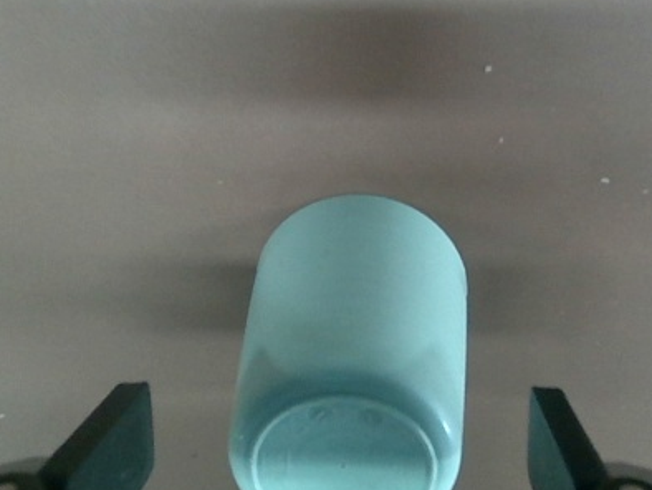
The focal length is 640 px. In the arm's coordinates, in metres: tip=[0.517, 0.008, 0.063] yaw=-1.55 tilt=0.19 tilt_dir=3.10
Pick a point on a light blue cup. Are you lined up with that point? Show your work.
Light blue cup: at (346, 427)
Where the gripper would land: (347, 402)
Error right in the picture ≈ 0.002 m
Error up in the picture ≈ 0.009 m, ignoring height (the point only appears below the landing spot because of the viewpoint)
Picture right, in the arm's axes = (cos(yaw), sin(yaw)) = (cos(-1.55), sin(-1.55)) = (0.021, -1.000)
Picture up, in the arm's axes = (-sin(yaw), cos(yaw)) = (1.000, 0.021)
Move = error right × picture right + error up × picture up = 0.002 × (0.021, -1.000) + 0.009 × (1.000, 0.021) = (0.009, -0.002) m
New position = tip + move = (0.517, 0.008) + (0.009, -0.002) = (0.526, 0.006) m
Distance to move = √(0.009² + (-0.002)²) = 0.009 m
Lined up (within 0.02 m)? 0.009 < 0.02, so yes
